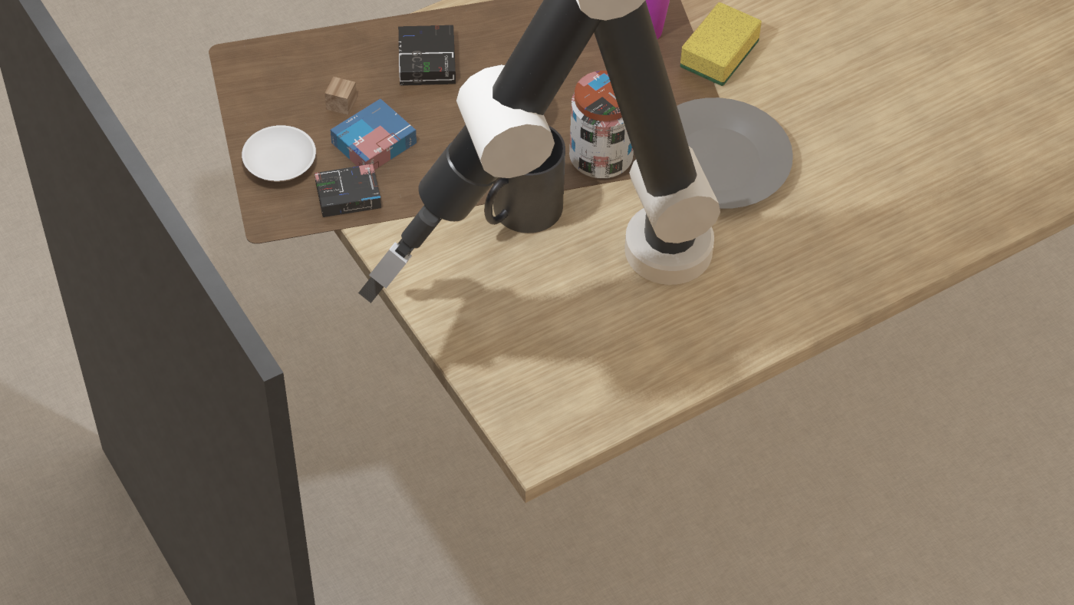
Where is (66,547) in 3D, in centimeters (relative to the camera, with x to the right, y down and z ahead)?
(-69.1, 36.0, 309.9)

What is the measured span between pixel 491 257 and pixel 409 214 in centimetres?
12.3

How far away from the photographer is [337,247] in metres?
3.45

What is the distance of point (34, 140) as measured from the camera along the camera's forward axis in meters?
2.54

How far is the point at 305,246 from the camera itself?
135.80 inches

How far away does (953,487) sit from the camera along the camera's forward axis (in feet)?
10.46

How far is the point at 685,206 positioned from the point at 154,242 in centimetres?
65.7

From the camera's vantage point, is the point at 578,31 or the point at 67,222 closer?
the point at 578,31

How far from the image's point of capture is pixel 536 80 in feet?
7.27

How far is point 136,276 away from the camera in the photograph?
231.3cm

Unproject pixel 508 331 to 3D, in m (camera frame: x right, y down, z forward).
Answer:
(-0.035, 0.035, 2.533)

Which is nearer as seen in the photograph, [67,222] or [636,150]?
[636,150]

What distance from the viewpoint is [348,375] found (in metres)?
3.29

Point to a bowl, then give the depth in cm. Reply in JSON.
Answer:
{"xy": [278, 153], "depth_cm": 269.2}

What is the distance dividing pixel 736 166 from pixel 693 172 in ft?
0.76

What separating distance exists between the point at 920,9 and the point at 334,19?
4.128ft

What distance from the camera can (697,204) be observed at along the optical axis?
2.48 meters

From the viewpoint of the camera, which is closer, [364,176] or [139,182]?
[139,182]
